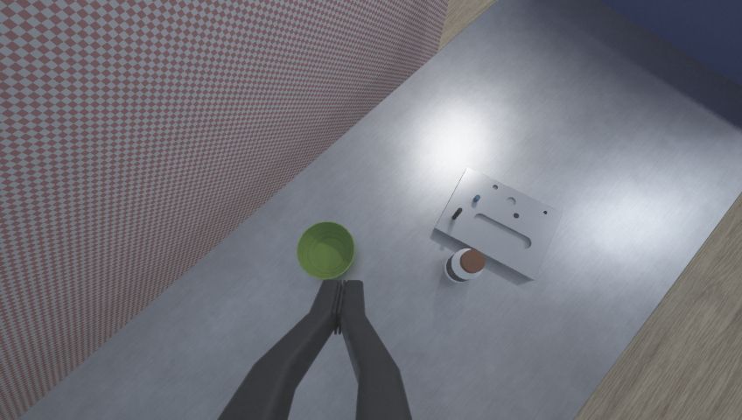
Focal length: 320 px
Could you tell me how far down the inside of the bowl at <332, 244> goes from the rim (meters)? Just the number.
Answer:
0.035
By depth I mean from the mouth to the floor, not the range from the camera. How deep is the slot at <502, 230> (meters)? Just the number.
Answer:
0.008
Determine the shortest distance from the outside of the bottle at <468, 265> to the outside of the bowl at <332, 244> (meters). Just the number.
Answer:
0.139
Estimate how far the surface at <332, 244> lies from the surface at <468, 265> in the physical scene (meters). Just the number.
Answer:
0.215
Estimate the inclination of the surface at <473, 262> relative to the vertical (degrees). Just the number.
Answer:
90
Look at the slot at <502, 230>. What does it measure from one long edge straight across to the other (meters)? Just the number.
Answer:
0.020
